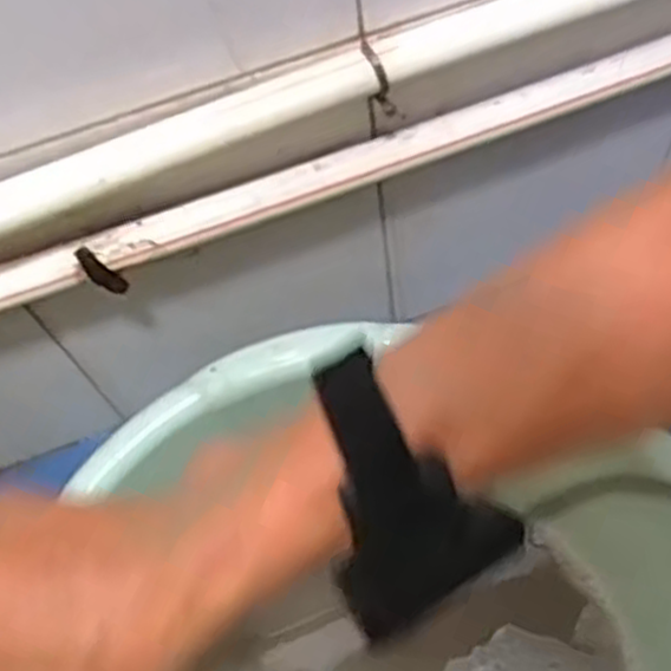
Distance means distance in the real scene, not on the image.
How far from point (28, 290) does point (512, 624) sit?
0.332 meters

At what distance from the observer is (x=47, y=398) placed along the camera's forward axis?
0.589 metres

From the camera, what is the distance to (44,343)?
1.773 ft

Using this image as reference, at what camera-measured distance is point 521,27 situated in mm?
424

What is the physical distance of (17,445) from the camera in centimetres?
63.2

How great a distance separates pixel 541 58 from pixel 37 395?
354mm

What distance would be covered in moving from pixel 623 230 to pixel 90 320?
0.345m

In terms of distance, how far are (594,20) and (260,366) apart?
0.233 meters

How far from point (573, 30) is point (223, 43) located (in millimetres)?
164

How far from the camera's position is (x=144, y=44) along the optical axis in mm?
392

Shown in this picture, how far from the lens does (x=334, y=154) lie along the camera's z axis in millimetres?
466

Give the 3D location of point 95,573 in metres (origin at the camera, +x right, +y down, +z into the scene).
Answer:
(-0.074, 0.074, 0.284)

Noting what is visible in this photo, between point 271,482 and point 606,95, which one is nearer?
point 271,482

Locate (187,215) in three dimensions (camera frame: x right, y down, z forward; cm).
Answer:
(-7.0, -5.6, 45.9)

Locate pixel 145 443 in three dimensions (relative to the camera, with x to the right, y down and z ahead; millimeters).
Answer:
(-93, 55, 464)

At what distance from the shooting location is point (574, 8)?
429 millimetres

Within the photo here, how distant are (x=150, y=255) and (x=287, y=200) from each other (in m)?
0.072

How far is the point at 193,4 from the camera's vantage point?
0.381 m

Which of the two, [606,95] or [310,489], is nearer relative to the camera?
[310,489]

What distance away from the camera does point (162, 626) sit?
0.926 ft
